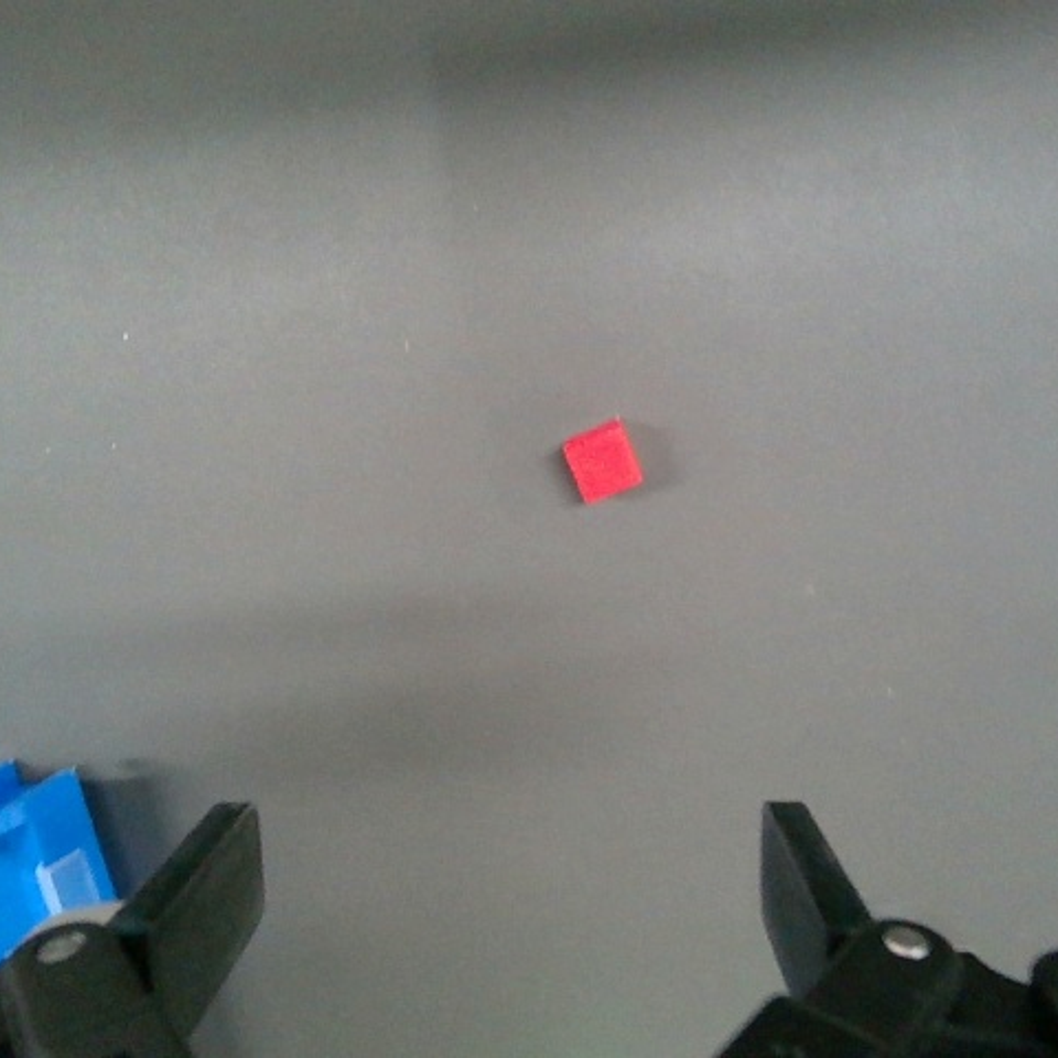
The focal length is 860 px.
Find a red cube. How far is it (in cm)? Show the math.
Position in the image: (600, 457)
Endpoints: (590, 430), (615, 492)
Apparent size = sqrt((615 - 590)**2 + (492 - 430)**2) = 67 px
Real size ~ 3.9 cm
Depth = focal length * real size / apparent size = 860 * 3.9 / 67 = 50.1 cm
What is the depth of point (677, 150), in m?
0.485
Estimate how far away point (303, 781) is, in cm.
57.9
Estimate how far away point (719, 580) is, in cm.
53.4
